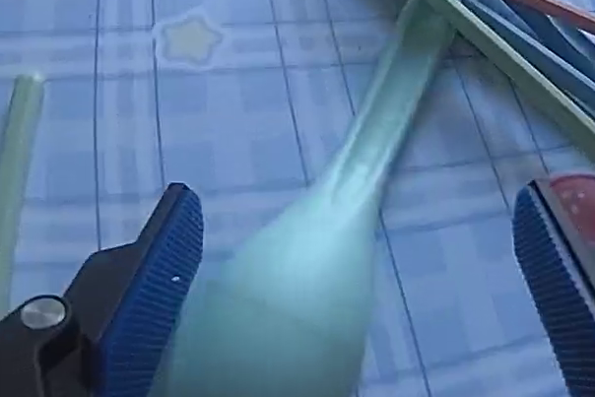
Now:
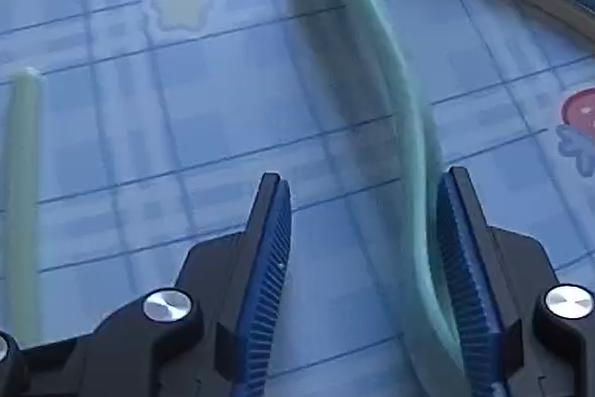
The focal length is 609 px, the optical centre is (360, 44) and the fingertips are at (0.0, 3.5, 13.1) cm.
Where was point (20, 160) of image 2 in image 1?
[11, 158]
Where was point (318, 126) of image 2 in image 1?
[305, 175]
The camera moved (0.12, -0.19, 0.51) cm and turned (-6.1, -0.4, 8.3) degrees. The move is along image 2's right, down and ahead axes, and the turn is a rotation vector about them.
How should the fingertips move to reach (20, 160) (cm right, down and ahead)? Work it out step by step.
Same point in image 1: (11, 158)
Lens distortion: too large to triangulate
Depth by eye ≈ 12.7 cm
Right of the camera ≈ -8.1 cm
Down from the camera ≈ 2.8 cm
Offset = (right, down, depth) − fingertips = (-8.1, 2.8, 12.7) − (0.0, 3.5, 13.1) = (-8.1, -0.7, -0.4) cm
If I closed now, would that point be between the fingertips? no
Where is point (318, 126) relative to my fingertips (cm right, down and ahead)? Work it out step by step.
Same point in image 1: (305, 175)
Lens distortion: too large to triangulate
Depth by eye ≈ 14.5 cm
Right of the camera = (x − centre x) × depth / focal length = (318 − 360) × 14.5 / 609 = -1.0 cm
Down from the camera = (y − centre y) × depth / focal length = (126 − 44) × 14.5 / 609 = 2.0 cm
Offset = (right, down, depth) − fingertips = (-1.0, 2.0, 14.5) − (0.0, 3.5, 13.1) = (-1.0, -1.5, 1.4) cm
If I closed now, would that point be between the fingertips? no
